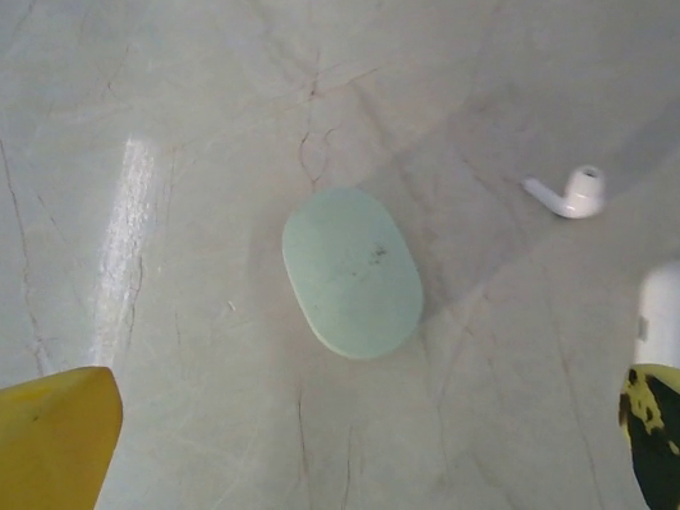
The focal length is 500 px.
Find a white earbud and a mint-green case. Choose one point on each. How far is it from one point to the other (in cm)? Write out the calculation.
White earbud: at (574, 193), depth ≈ 19.6 cm
Mint-green case: at (350, 270), depth ≈ 18.1 cm
Difference across the image ≈ 9.2 cm
Depth difference = 19.6 − 18.1 = 1.5 cm
Distance = √(difference across the image² + depth difference²) = √(9.2² + 1.5²) = 9.3 cm
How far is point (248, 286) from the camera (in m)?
0.187
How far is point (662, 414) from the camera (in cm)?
8.1
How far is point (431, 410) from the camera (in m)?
0.178
